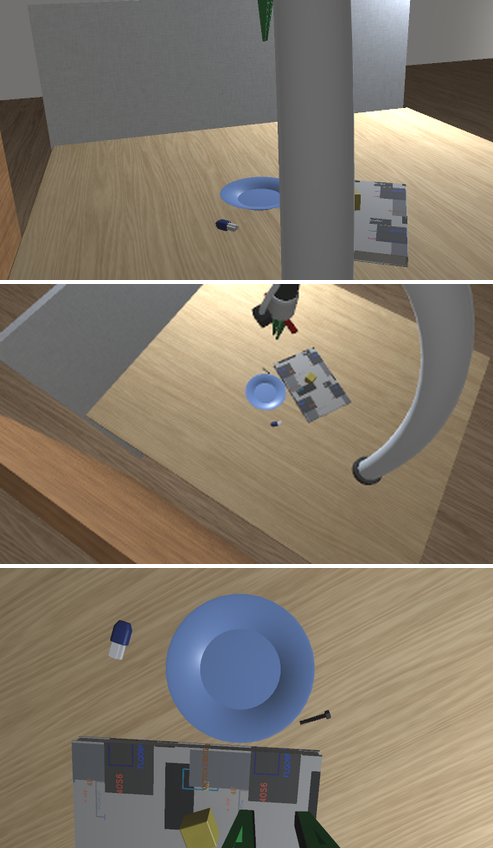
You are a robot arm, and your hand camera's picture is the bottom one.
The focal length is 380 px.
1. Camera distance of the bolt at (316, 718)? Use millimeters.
379 mm.
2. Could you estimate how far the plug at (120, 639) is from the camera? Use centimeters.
35.9 cm.
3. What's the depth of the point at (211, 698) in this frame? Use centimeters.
37.8 cm.
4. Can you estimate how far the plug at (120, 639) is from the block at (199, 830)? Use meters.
0.198 m.
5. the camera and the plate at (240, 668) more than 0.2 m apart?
Yep.
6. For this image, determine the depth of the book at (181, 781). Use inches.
15.1 in.
